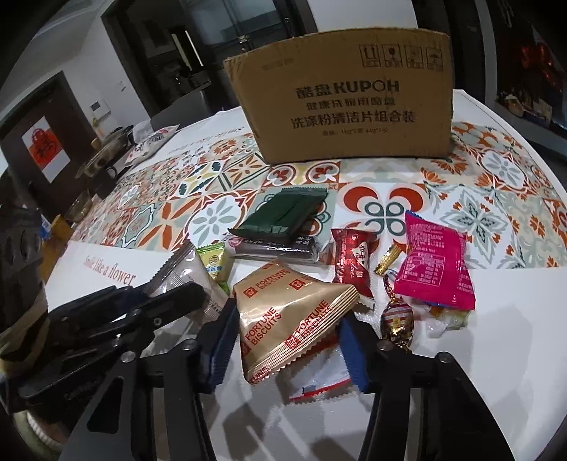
the spot at pixel (298,414) range from camera = 10.4 cm
viewer distance to the spot at pixel (305,349) = 9.0 cm
the spot at pixel (140,182) to the spot at pixel (298,414) dist = 59.3 cm
depth to the spot at pixel (140,182) = 46.3 cm
depth of the spot at pixel (189,311) = 12.7 cm
Distance (the spot at pixel (364,161), the spot at pixel (385,78)) = 10.3 cm
the spot at pixel (189,311) ↔ the spot at pixel (358,205) distance = 16.4 cm
depth reading for the spot at pixel (358,205) = 19.1 cm
